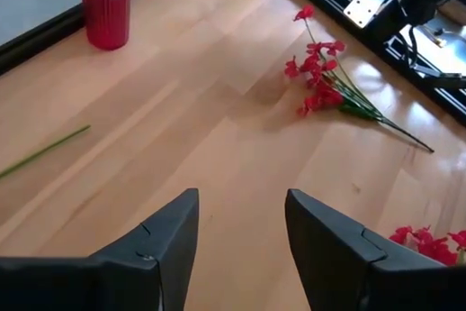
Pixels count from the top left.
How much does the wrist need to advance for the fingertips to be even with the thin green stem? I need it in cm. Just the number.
19.4
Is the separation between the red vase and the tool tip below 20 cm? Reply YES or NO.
NO
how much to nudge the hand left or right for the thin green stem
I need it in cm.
left by 24.0
